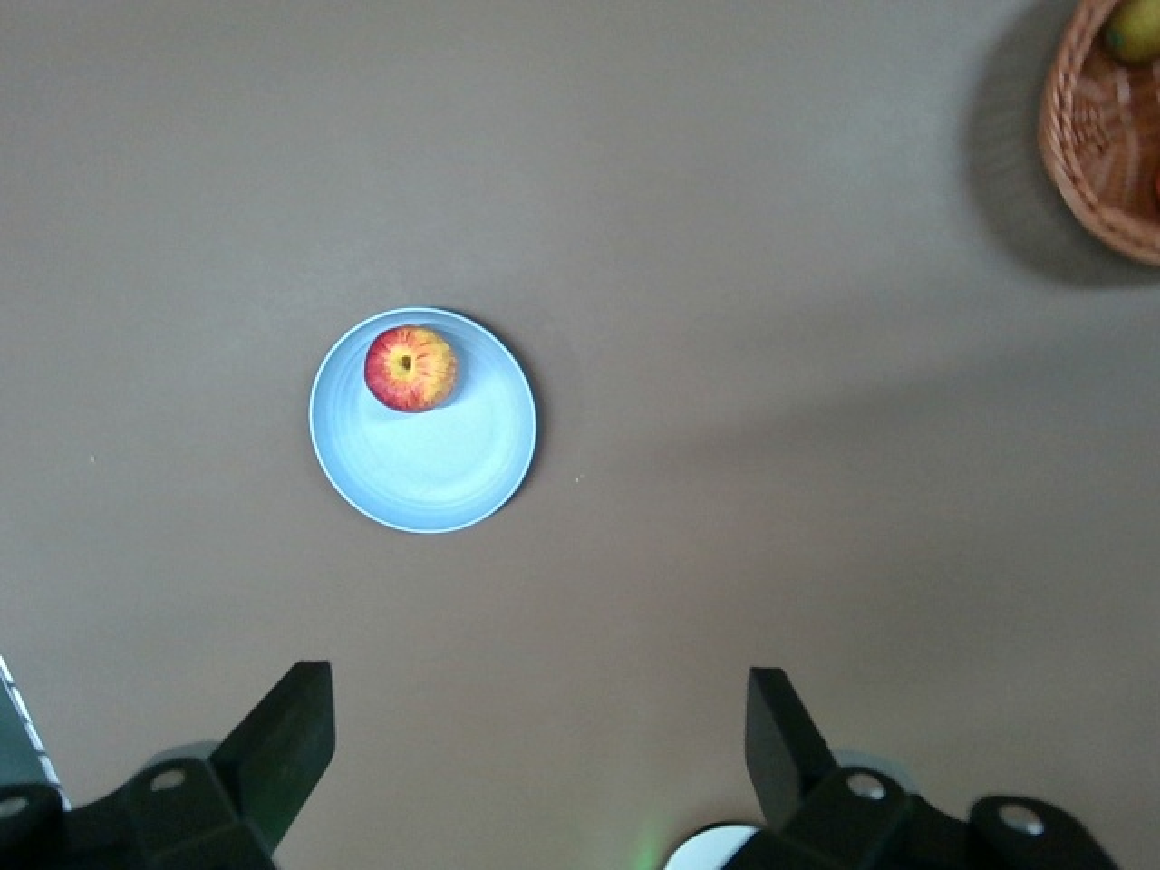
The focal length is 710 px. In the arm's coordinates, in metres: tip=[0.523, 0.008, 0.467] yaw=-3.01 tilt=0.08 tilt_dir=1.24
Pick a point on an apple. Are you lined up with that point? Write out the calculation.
Apple: pixel (412, 363)
Where the gripper would land: (594, 426)
Error right in the image ≈ -0.143 m
Error up in the image ≈ 0.061 m
Image right, in the arm's axes = (cos(yaw), sin(yaw)) = (cos(-3.01), sin(-3.01)) = (-0.991, -0.131)
Image up, in the arm's axes = (-sin(yaw), cos(yaw)) = (0.131, -0.991)
Move = error right · image right + error up · image up = -0.143 · (-0.991, -0.131) + 0.061 · (0.131, -0.991) = (0.150, -0.042) m
New position = tip + move = (0.523, 0.008) + (0.150, -0.042) = (0.673, -0.034) m
Length of the move = √(0.150² + (-0.042)²) = 0.156 m
Lined up (within 0.02 m)? 0.156 ≥ 0.02, so no
